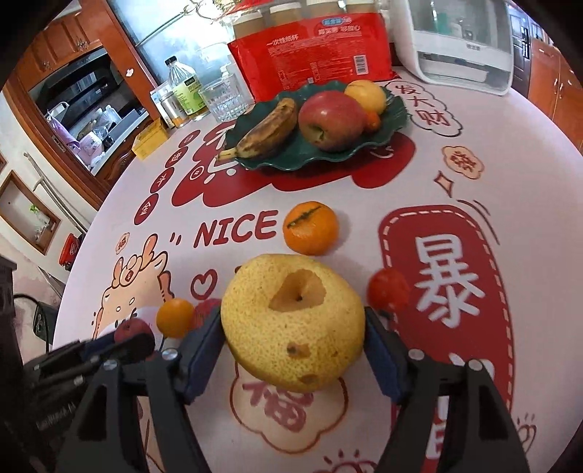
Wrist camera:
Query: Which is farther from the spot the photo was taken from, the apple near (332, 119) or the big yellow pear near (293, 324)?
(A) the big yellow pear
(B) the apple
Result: B
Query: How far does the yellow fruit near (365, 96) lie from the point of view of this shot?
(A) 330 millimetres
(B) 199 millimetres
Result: B
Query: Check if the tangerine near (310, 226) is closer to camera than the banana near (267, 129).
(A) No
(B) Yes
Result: B
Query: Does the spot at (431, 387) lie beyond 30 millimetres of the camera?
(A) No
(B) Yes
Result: B
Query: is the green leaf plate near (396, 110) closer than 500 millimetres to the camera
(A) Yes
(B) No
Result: A
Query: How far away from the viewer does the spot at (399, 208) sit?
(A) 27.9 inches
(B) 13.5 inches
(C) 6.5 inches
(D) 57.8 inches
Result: C
